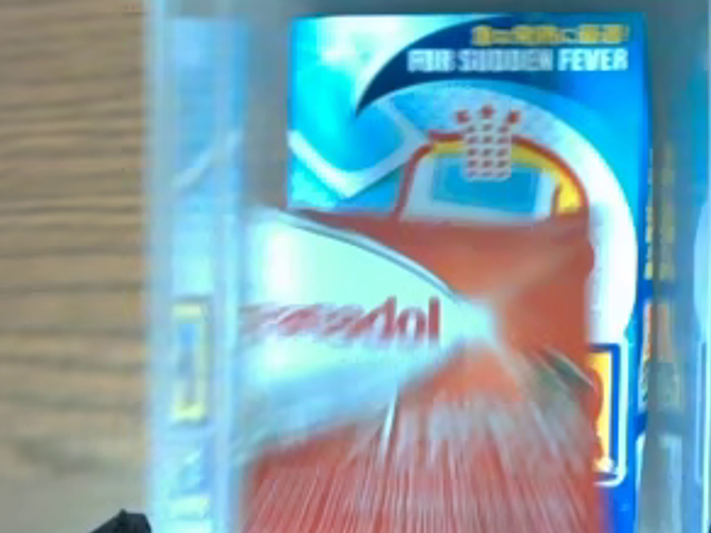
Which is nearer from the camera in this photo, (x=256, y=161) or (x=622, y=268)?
(x=622, y=268)

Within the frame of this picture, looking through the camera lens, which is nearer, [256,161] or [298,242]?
[298,242]

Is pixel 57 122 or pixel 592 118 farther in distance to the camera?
pixel 57 122

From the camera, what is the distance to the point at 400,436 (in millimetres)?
220

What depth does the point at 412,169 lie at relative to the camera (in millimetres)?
220

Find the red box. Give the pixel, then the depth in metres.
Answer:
(412, 468), 0.220 metres

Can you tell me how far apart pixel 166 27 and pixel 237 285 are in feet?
0.292

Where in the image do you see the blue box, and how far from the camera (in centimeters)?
(471,88), 21.9 centimeters

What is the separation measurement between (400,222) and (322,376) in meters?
0.048

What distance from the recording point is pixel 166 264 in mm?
273

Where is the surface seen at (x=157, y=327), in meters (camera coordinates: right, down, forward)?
(-0.066, 0.021, 0.274)

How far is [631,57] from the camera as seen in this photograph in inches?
8.44

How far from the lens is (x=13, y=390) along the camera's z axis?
0.281 m

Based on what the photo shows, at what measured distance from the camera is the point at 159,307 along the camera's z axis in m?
0.274

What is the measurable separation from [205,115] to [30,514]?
151mm

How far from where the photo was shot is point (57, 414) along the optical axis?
27.9 centimetres

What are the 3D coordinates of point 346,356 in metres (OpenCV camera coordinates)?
(-0.002, 0.025, 0.221)

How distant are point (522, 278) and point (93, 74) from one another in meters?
0.161

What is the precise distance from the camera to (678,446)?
25.0cm
